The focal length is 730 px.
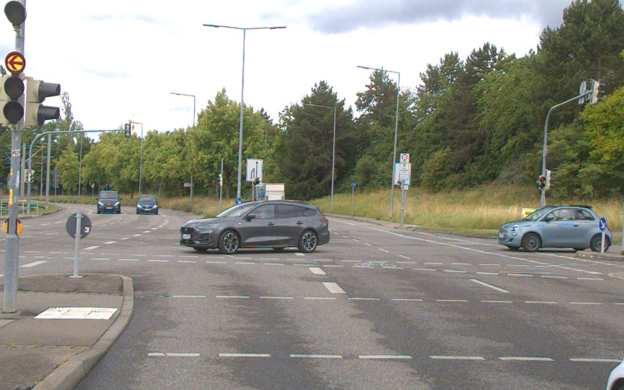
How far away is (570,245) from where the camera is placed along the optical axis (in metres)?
24.7

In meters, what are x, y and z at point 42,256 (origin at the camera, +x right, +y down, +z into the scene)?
(-6.60, 1.44, 17.54)

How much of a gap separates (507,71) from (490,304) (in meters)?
59.6

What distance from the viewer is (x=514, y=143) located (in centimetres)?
7027

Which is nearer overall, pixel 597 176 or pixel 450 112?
pixel 597 176

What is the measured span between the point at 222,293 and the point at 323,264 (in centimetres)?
609

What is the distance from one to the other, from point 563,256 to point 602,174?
31408mm

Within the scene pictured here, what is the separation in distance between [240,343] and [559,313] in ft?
16.2

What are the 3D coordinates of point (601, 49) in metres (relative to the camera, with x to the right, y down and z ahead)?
(21.16, -10.12, 54.66)

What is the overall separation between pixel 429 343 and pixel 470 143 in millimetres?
65897

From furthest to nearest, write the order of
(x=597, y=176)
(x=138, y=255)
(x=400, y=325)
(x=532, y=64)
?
(x=532, y=64) → (x=597, y=176) → (x=138, y=255) → (x=400, y=325)

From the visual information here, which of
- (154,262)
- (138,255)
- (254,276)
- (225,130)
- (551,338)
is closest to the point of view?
(551,338)

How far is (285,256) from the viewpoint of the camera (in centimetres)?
1980

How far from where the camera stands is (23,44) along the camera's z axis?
888 centimetres

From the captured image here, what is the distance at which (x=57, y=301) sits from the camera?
10.1 meters

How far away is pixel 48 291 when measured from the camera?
36.2 feet

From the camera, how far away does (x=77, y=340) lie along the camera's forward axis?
740 cm

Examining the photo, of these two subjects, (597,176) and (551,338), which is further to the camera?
(597,176)

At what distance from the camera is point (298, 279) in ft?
44.9

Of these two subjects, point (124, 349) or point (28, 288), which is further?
point (28, 288)

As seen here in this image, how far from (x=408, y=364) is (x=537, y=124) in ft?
177

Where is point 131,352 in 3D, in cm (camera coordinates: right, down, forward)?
(-178, 148, 710)

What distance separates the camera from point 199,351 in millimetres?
7309
